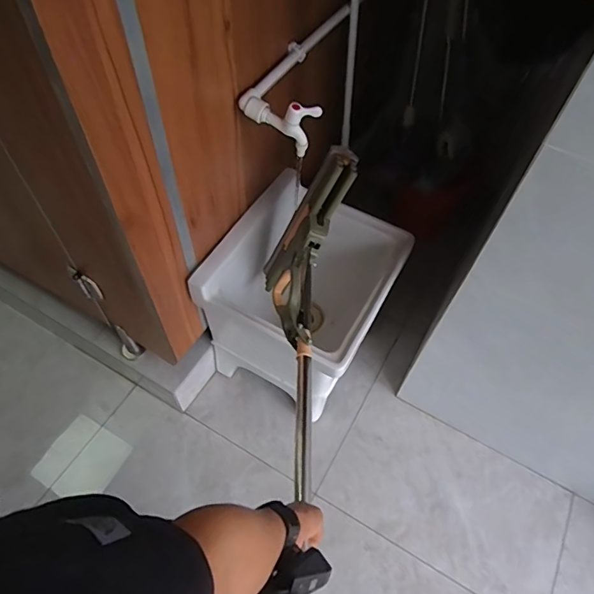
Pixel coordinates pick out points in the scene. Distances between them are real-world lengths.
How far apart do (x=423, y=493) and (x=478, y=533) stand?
16.2 cm

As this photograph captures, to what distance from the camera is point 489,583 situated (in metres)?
1.121

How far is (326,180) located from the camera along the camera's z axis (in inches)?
34.92

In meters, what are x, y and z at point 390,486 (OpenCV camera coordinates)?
(0.244, 0.496, 1.202)

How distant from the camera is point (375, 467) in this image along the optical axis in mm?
1217

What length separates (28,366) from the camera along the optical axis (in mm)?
1361

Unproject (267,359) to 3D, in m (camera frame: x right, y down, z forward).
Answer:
(-0.088, 0.185, 1.358)

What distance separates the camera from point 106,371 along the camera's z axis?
1357 mm

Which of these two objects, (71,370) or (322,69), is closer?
(322,69)

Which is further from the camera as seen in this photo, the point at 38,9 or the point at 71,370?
the point at 71,370

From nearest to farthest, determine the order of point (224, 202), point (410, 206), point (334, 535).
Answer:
1. point (224, 202)
2. point (334, 535)
3. point (410, 206)

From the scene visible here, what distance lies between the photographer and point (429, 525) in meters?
1.183

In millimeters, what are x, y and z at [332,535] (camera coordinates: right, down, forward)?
(91, 613, 1184)

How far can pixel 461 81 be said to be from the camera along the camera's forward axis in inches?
52.13

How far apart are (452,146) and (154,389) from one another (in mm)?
1153

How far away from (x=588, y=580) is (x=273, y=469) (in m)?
0.837

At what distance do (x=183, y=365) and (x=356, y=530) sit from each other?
0.614 meters

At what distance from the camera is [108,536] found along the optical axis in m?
0.232

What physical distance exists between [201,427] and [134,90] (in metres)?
0.930

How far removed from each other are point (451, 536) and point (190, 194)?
3.442ft

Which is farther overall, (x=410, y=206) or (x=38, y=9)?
(x=410, y=206)

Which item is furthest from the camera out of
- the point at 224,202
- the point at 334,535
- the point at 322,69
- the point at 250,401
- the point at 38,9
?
the point at 250,401

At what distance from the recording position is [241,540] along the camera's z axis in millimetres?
353
